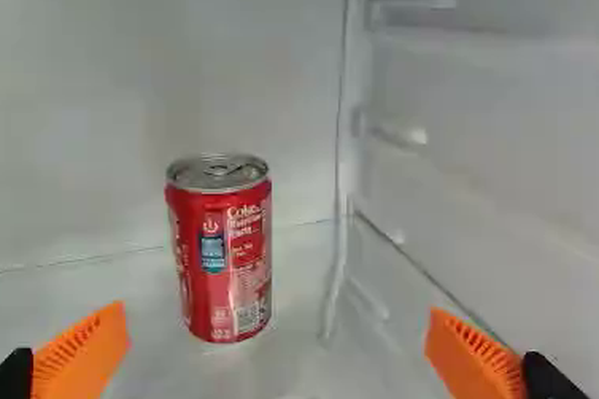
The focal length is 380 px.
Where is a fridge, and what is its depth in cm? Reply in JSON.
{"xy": [485, 48], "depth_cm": 21.2}
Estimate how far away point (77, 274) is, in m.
0.325
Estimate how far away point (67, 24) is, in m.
0.251
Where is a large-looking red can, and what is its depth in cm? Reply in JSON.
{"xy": [218, 194], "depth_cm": 18.2}
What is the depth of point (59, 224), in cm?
30.4
